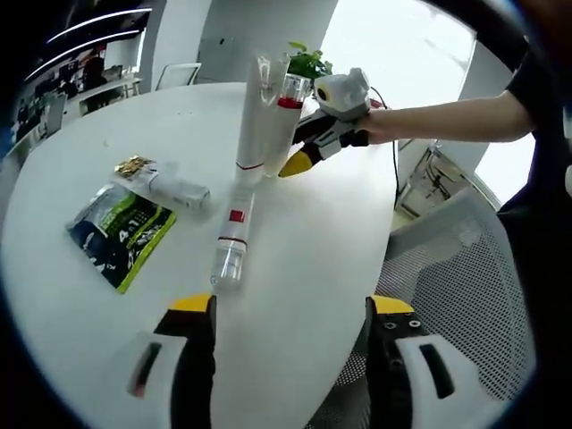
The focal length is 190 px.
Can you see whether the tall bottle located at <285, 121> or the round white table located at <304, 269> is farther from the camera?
the tall bottle

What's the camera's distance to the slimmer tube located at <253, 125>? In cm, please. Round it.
around 21 cm

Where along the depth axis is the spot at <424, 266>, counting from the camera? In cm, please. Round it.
around 21 cm

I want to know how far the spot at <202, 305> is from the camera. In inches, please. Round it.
around 3 in

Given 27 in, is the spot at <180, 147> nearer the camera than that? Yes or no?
yes

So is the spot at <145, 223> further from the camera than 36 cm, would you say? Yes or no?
no

